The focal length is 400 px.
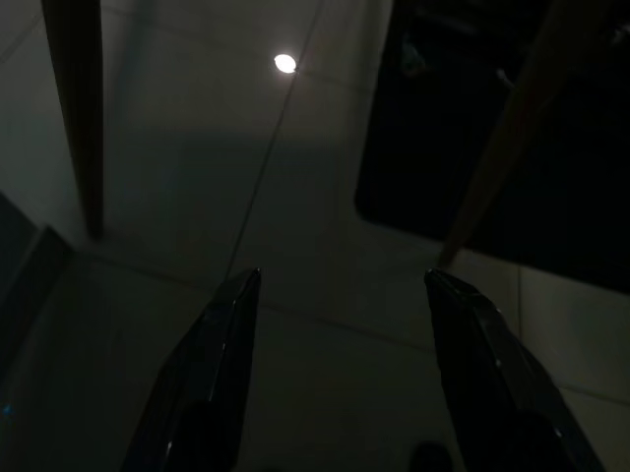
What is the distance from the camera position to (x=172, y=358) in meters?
0.08

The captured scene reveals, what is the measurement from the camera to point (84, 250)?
0.76 m

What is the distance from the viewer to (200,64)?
97.1cm

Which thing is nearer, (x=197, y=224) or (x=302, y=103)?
(x=197, y=224)

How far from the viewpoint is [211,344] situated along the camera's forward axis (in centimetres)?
7.5

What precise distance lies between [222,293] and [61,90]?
52.7 cm

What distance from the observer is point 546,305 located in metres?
0.89

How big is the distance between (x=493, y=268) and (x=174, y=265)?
2.258 ft

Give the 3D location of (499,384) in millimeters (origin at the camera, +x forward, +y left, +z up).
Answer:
(70, -32, -27)

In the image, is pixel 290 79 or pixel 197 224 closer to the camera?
pixel 197 224

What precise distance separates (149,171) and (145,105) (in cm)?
16.8

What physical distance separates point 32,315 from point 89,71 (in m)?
0.45

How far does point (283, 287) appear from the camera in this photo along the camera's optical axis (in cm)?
80.7

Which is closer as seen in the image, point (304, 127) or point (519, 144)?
point (519, 144)

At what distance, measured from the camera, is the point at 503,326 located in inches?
3.23

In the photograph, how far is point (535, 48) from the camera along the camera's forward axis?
477mm

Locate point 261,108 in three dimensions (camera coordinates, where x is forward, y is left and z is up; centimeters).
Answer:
(96.3, 13.9, 29.9)
